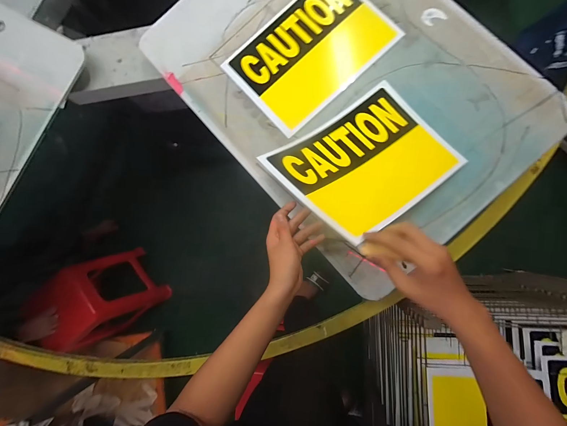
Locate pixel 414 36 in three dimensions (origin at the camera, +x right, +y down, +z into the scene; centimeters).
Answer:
(29.4, -39.8, 54.6)

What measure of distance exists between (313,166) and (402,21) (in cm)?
41.3

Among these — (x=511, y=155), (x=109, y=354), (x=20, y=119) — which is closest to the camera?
(x=511, y=155)

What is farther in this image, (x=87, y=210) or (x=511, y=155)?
(x=87, y=210)

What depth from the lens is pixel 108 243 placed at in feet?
4.492

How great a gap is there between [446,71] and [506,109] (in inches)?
5.73

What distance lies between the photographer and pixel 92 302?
953mm

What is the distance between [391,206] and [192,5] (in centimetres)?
69.6

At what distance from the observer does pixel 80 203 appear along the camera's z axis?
1.153 meters

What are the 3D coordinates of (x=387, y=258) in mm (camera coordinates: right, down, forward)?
(143, 62, 331)

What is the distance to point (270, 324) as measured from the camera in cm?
38.4

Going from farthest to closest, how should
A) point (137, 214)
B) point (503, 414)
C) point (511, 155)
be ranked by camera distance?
point (137, 214), point (511, 155), point (503, 414)

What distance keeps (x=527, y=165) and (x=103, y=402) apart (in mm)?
1817

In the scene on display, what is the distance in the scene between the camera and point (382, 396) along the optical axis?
0.903 meters

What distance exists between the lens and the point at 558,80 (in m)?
0.703

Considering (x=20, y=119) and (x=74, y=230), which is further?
(x=74, y=230)

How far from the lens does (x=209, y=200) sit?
6.031 ft

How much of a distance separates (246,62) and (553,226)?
1.872 metres

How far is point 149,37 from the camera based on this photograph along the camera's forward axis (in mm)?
584

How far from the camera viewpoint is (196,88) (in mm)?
580

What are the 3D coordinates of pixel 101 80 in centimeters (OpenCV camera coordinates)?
(-51.1, -37.3, 68.0)

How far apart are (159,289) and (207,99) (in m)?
1.100

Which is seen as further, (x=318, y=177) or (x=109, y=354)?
(x=109, y=354)
